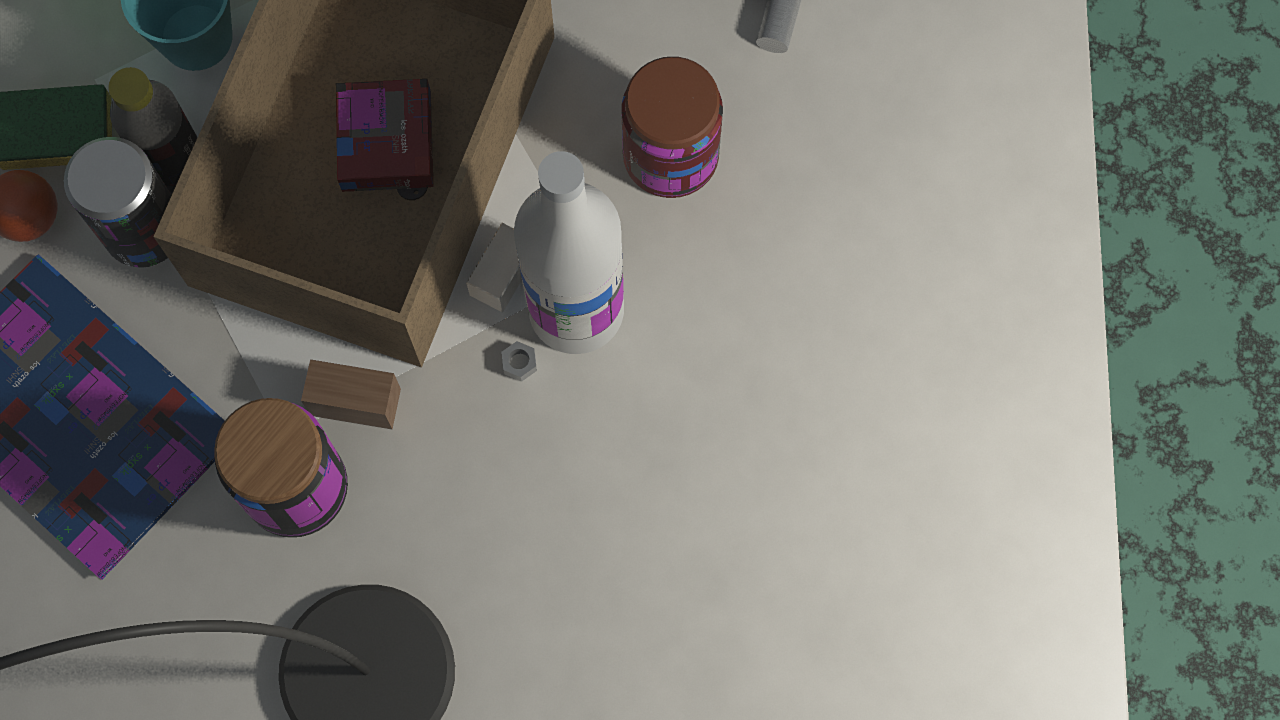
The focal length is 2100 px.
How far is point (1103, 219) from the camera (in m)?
2.57
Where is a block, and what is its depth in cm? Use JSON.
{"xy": [497, 271], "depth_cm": 163.7}
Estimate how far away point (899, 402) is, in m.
1.65
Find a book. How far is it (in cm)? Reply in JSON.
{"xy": [91, 421], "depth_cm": 163.4}
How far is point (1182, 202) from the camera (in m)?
2.57
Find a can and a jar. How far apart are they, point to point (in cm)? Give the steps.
Can: at (119, 198), depth ≈ 156.3 cm
Jar: at (671, 127), depth ≈ 158.3 cm
Offset in the image plane ≈ 41.4 cm
Depth offset = 158.3 − 156.3 = 2.0 cm
Distance = √(offset in the image plane² + depth offset²) = √(41.4² + 2.0²) = 41.4 cm
